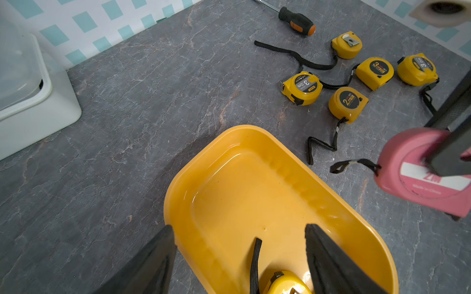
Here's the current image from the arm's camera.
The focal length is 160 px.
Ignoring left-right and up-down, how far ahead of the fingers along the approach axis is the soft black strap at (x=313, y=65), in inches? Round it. Around 13 in.
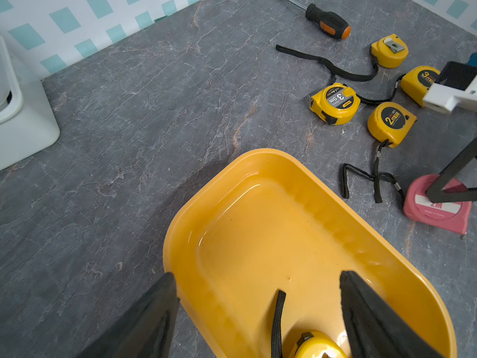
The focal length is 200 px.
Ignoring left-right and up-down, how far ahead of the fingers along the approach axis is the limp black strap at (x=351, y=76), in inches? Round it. Around 13 in.
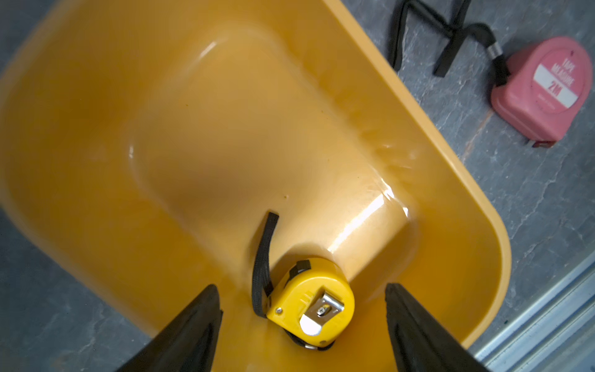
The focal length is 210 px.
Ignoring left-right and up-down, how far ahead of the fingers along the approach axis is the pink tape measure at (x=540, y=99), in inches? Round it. Around 4 in.
